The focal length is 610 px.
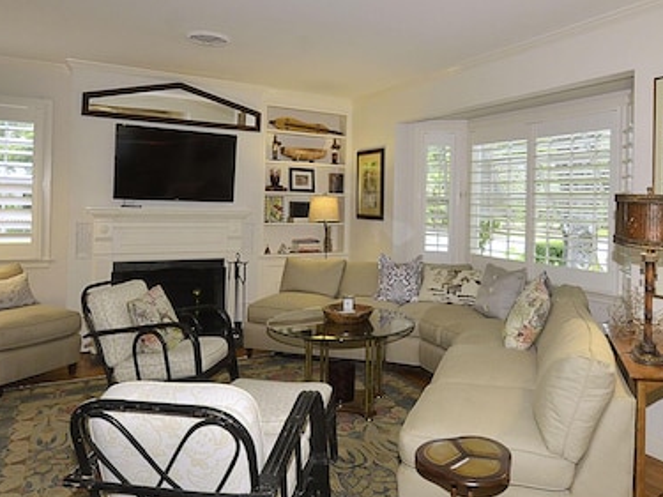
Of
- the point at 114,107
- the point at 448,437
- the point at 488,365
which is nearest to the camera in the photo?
the point at 448,437

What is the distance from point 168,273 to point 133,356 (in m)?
2.68

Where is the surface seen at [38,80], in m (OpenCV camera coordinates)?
(-2.65, -1.51, 6.07)

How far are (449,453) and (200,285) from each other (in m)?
4.92

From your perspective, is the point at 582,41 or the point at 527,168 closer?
the point at 582,41

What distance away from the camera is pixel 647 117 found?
3591 mm

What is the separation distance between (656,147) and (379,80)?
331cm

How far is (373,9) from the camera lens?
13.5 ft

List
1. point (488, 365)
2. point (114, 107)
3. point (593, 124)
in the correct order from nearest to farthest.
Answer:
point (488, 365)
point (593, 124)
point (114, 107)

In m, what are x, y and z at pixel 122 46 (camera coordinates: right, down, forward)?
(-1.70, -1.66, 5.45)

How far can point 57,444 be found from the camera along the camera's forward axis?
12.6 ft

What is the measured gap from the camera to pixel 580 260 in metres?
4.87

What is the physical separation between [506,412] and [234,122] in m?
4.97

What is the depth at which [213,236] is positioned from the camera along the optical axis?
22.0 feet

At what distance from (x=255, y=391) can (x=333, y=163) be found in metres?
4.70

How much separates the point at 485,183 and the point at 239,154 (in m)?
2.68

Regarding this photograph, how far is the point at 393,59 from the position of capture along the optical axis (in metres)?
5.40

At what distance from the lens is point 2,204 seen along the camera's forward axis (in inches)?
234

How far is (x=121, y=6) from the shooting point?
14.3 ft

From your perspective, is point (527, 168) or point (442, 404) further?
point (527, 168)

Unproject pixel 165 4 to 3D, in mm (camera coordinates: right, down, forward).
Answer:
(-1061, -1580, 4266)

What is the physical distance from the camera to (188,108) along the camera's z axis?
6.59 m
